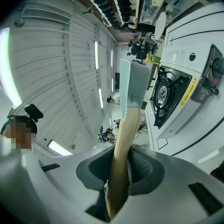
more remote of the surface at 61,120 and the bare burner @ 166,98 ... surface at 61,120
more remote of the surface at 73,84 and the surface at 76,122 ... surface at 76,122
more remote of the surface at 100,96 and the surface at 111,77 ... surface at 111,77
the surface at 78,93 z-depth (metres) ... 2.4
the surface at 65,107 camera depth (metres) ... 2.1
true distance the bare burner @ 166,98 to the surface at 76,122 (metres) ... 3.2
